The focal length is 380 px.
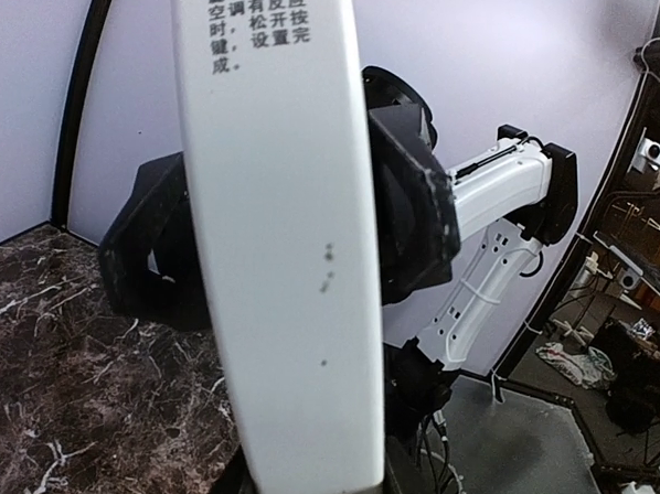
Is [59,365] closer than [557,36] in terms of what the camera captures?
Yes

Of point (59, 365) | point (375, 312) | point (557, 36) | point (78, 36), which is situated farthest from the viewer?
point (78, 36)

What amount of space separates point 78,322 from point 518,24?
0.840 meters

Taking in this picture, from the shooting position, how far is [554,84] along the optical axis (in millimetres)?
539

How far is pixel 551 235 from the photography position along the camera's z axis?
37.8cm

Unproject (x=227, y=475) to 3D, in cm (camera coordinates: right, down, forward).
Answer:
(-2.2, 5.1, 7.2)

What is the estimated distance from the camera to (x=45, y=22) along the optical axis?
1.465 feet

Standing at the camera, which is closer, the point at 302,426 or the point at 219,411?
the point at 302,426

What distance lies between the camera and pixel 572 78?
53.1cm

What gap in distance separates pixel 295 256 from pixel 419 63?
0.606 metres

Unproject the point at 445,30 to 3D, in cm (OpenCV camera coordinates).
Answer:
(19.2, -35.5, 53.5)

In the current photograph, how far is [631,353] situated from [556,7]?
331.9 cm

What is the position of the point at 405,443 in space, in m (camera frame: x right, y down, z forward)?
(0.112, 0.282, 0.489)

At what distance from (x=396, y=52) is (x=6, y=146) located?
696 millimetres

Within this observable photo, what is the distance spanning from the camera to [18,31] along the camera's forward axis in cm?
39.7

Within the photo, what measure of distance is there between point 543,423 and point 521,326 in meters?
0.219

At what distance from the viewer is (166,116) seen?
62.9 cm

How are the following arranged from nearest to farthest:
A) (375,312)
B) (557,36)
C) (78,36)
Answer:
(375,312)
(557,36)
(78,36)

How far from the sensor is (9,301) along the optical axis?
0.417 m

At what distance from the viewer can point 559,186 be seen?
0.336 meters

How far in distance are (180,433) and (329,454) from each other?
401mm

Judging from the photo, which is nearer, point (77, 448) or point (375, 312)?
point (375, 312)

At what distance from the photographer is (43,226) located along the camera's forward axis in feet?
2.018
